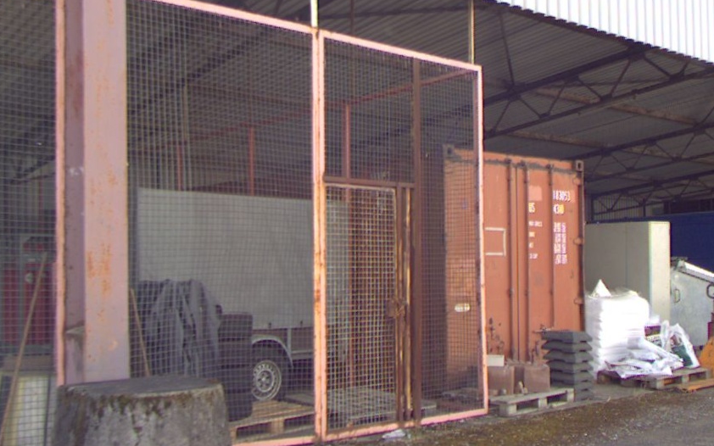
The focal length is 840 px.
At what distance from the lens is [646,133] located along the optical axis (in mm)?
23988

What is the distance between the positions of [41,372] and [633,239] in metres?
9.06

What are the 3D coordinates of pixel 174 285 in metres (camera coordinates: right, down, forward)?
(-1.37, 0.45, 6.26)

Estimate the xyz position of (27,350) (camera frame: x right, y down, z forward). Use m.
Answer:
(-2.20, 0.82, 5.54)

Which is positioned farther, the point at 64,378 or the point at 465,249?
the point at 465,249

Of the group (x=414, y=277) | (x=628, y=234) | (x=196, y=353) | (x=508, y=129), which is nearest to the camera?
(x=196, y=353)

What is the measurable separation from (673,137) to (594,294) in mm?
16266

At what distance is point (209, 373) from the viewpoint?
6.51 meters

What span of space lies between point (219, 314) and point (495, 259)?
3743 millimetres

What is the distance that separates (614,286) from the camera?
39.1 ft

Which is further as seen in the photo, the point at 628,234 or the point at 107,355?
the point at 628,234

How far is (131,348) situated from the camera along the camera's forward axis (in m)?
6.50

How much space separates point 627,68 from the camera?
50.6 feet

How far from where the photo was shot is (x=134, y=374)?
6.08m

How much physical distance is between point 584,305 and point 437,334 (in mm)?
2529

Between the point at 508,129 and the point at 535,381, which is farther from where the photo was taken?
the point at 508,129

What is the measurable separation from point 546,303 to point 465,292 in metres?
1.48

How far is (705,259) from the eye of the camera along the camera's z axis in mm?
15617

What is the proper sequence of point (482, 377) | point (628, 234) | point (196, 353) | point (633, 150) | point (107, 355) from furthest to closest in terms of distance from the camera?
1. point (633, 150)
2. point (628, 234)
3. point (482, 377)
4. point (196, 353)
5. point (107, 355)

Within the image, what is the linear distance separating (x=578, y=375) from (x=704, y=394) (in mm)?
1390

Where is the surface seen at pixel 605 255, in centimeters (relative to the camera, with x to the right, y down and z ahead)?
(371, 47, 1264)

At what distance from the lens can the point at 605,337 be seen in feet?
33.4

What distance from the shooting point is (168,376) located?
6259 mm
